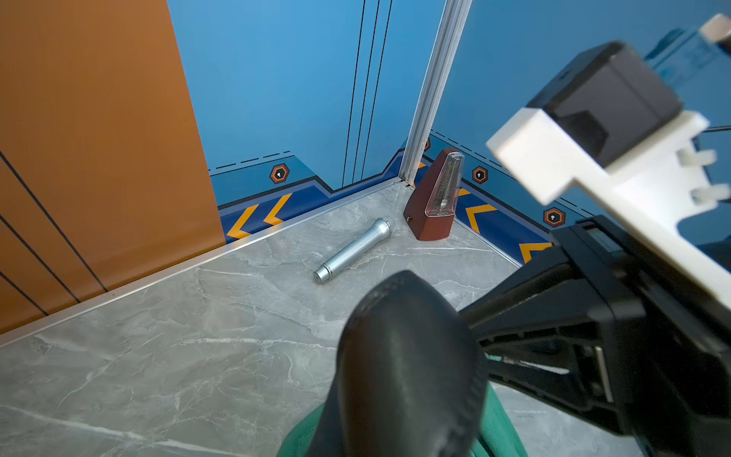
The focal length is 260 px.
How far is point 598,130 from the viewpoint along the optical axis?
86 millimetres

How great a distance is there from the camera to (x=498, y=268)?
0.608 m

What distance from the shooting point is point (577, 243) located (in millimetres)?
137

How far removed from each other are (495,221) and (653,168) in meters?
0.698

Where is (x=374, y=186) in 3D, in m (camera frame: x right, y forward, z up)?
(0.053, 0.797, 0.109)

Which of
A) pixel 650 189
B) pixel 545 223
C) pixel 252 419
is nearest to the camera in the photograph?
pixel 650 189

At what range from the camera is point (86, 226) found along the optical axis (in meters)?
0.378

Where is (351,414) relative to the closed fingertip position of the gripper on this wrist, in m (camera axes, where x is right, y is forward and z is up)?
(-0.001, -0.040, 0.012)

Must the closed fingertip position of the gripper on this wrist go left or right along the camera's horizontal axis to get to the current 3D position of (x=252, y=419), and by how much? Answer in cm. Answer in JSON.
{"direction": "left", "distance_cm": 13.8}

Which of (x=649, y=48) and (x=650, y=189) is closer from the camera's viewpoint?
(x=650, y=189)

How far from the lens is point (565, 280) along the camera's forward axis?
0.132 m

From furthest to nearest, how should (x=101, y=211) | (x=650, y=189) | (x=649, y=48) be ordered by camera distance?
(x=649, y=48) → (x=101, y=211) → (x=650, y=189)

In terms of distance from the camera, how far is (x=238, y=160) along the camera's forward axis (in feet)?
1.577

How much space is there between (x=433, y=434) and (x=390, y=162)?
0.807 meters

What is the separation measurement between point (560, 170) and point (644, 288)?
0.062m

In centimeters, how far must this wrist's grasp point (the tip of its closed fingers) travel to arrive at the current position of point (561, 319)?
8.8

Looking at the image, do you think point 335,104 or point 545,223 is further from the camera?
point 545,223

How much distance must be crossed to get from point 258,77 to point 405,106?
0.425 m

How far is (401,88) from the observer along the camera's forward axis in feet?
2.192

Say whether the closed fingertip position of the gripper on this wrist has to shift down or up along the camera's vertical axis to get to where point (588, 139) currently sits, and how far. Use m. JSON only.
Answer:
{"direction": "up", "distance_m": 0.078}

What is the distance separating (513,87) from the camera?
588 mm

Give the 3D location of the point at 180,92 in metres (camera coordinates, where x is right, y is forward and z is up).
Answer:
(-0.254, 0.367, 0.176)

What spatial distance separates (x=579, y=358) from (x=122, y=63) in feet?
1.641

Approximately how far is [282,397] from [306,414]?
41 mm

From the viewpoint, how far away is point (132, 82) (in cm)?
32.8

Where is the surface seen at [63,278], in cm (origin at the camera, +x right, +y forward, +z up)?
(-45.3, 39.2, -7.8)

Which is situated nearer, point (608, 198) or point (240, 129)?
point (608, 198)
